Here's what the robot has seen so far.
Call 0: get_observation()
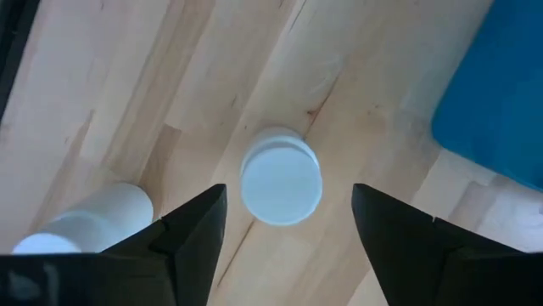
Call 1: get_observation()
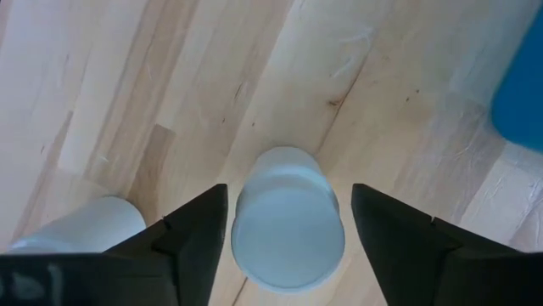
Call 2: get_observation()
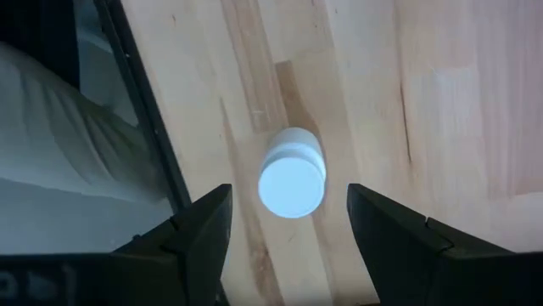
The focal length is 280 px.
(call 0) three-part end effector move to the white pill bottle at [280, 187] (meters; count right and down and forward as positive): (-0.007, -0.003, +0.003)
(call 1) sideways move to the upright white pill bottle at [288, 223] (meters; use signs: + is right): -0.005
